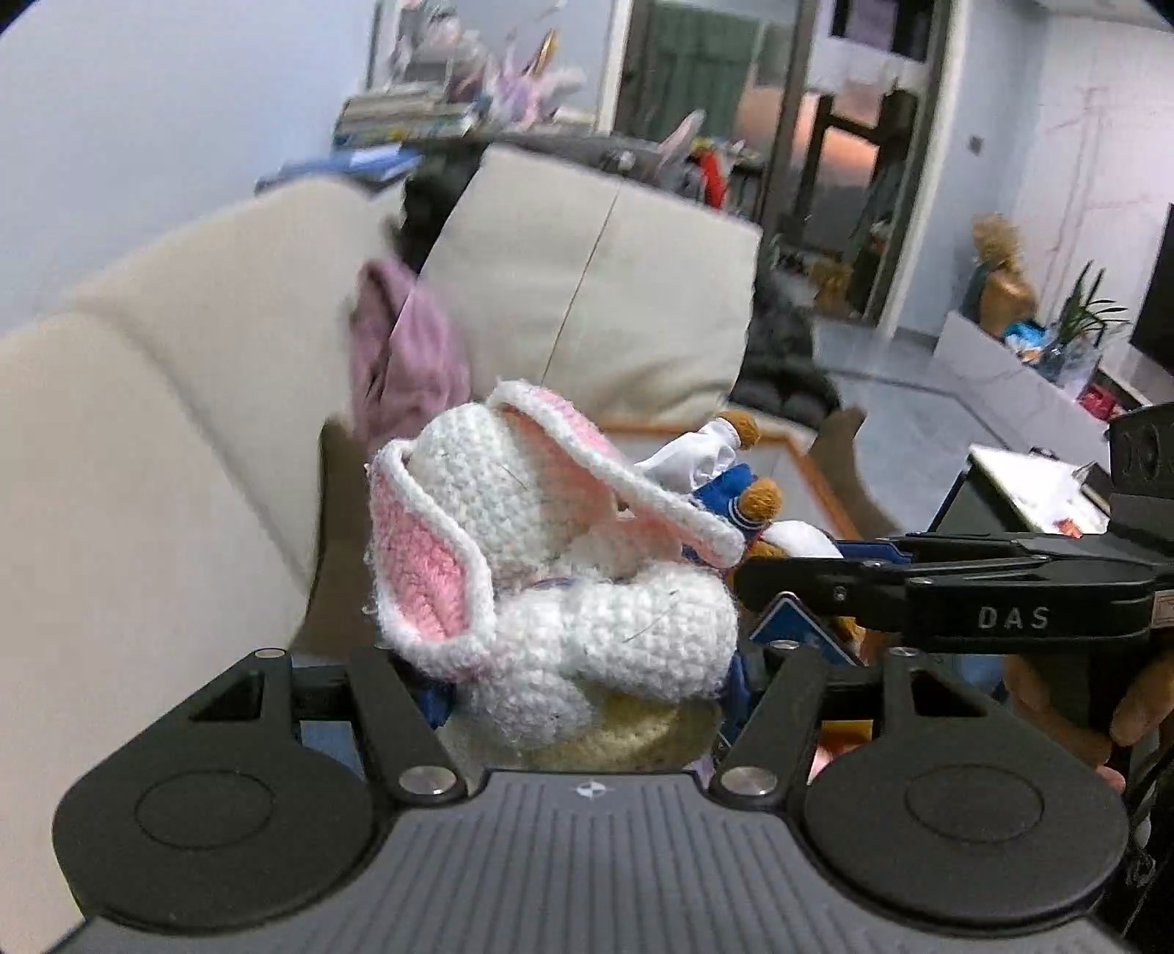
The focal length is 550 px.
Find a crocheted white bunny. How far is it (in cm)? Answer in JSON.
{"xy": [585, 647], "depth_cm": 9.8}
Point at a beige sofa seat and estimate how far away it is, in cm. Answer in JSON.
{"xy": [144, 574], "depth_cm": 23.5}
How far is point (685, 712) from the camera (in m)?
0.105
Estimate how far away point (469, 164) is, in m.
0.745
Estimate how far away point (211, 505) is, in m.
0.311
